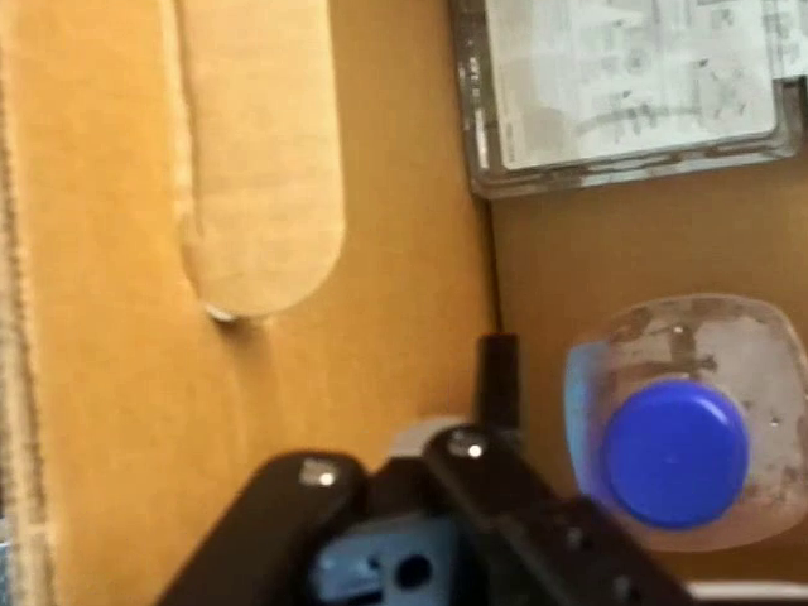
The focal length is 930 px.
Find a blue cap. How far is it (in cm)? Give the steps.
Location: (673, 455)
Endpoints: (652, 384), (699, 524)
Apparent size = sqrt((699 - 652)**2 + (524 - 384)**2) = 148 px
Physical size ~ 3.0 cm
Distance = focal length * physical size / apparent size = 930 * 3.0 / 148 = 18.9 cm
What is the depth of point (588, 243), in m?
0.365
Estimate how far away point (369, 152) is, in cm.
26.5
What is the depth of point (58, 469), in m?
0.137
